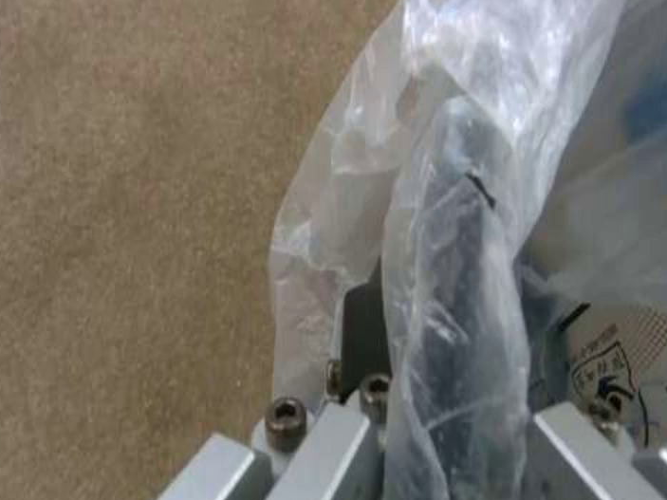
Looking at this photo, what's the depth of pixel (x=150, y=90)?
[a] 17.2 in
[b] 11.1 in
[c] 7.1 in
a
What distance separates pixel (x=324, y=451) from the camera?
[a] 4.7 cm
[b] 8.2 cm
b
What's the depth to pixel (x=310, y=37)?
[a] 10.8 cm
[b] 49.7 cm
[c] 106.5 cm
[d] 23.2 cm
b
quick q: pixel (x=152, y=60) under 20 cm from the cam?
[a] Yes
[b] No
b
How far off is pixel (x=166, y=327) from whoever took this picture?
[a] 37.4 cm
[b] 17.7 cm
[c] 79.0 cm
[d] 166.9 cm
a
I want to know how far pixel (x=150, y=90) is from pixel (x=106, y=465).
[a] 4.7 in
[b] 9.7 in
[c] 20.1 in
b
